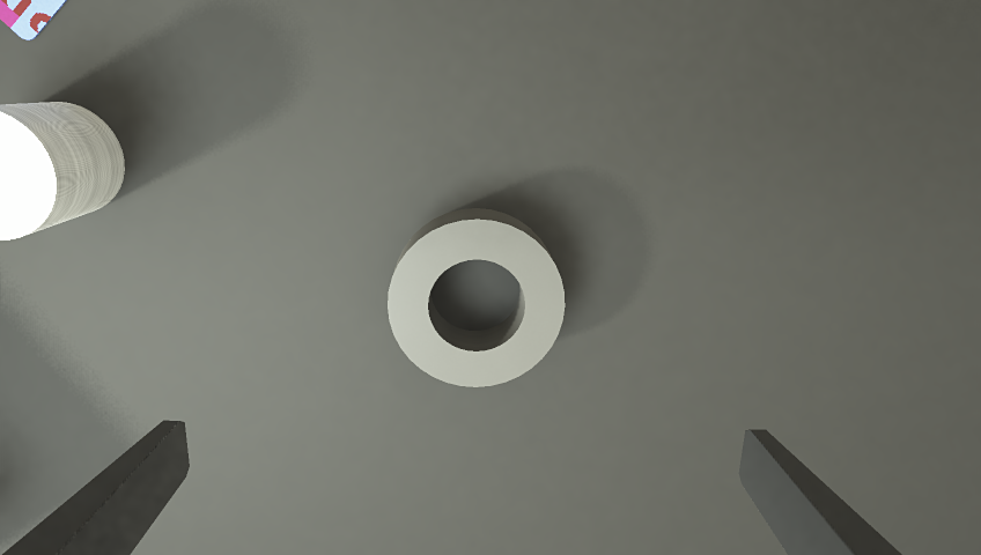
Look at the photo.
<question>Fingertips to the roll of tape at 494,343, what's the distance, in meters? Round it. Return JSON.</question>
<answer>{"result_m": 0.10}</answer>
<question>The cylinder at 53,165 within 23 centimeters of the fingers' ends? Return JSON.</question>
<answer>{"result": true}</answer>
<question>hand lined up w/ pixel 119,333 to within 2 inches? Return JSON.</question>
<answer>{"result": false}</answer>
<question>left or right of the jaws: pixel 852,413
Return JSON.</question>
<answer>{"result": "right"}</answer>
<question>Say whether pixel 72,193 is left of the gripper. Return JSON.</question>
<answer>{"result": true}</answer>
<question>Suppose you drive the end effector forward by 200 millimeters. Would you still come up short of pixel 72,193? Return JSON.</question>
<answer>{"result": false}</answer>
